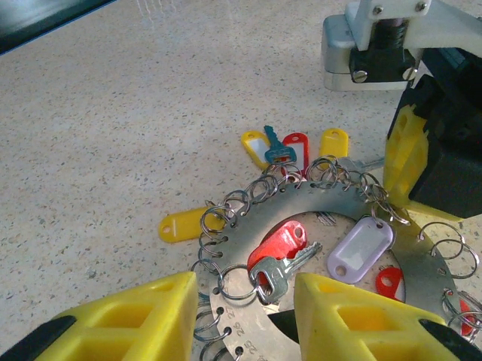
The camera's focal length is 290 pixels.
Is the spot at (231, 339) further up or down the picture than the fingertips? Down
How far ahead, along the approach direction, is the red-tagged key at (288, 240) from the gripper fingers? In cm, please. 8.2 cm
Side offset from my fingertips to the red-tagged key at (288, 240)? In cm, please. Right by 2.8 cm
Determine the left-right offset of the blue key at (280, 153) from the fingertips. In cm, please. Right by 2.8 cm
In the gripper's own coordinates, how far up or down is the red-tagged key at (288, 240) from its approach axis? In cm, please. Down by 4.6 cm
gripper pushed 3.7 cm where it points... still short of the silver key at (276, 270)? Yep
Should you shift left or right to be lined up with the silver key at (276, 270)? Right
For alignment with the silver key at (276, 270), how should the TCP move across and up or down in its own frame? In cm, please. Right by 1.9 cm, down by 5.6 cm
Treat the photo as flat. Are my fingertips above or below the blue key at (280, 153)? Below
